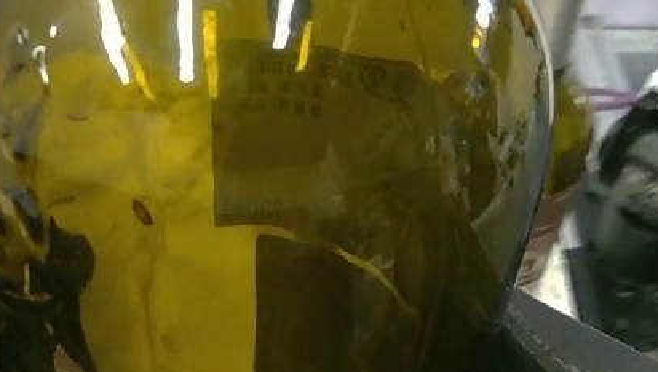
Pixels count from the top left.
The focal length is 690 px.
In camera coordinates, point (609,352) has a depth of 0.092 metres.
The range from the camera to point (192,11) is 0.062 metres.
Seen from the camera, point (395,240) lies at a depth of 0.071 metres.
